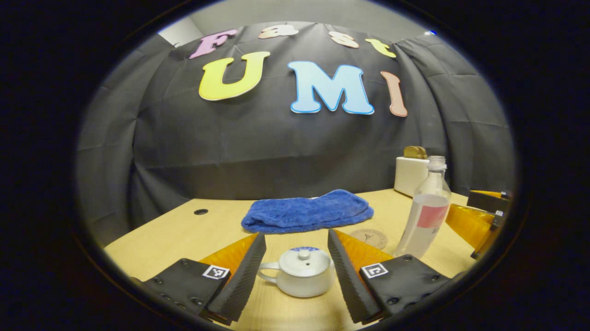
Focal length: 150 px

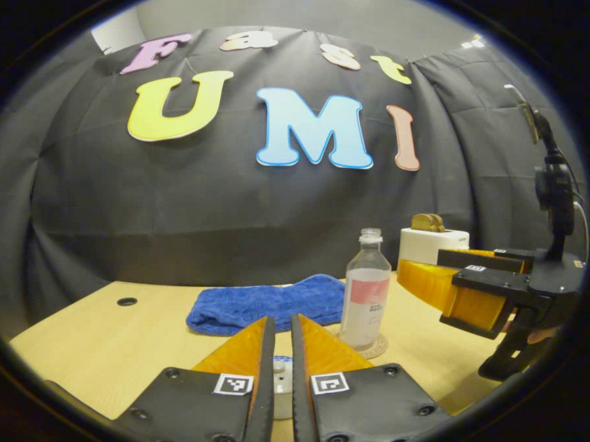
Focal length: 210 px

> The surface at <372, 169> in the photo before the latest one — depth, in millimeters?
606 mm
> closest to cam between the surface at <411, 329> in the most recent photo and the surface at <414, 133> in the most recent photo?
The surface at <411, 329> in the most recent photo
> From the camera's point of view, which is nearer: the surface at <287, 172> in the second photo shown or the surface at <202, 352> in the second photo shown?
The surface at <202, 352> in the second photo shown
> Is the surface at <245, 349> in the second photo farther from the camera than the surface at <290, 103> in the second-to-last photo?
No
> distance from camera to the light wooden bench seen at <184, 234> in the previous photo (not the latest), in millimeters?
290 mm
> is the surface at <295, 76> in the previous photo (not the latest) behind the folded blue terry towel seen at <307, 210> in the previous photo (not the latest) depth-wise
Yes
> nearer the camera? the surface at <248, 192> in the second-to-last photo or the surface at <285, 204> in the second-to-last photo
The surface at <285, 204> in the second-to-last photo
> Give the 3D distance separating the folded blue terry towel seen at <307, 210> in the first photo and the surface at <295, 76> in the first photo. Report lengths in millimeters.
622 mm
